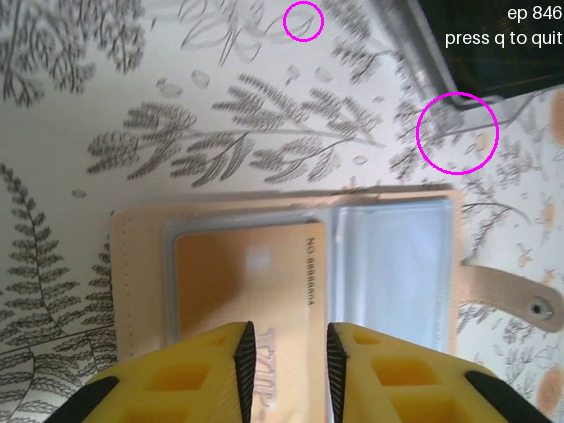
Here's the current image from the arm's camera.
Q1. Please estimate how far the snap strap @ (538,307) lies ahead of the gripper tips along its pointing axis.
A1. That'd be 0.053 m.

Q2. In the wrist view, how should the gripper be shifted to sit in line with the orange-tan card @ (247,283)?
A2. Shift it 0.014 m to the left and 0.003 m up.

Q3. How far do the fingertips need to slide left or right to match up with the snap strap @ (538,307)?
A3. Roughly 0.115 m to the right for the snap strap @ (538,307).

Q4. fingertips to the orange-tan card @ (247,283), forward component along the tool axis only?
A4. Close to 0.020 m.

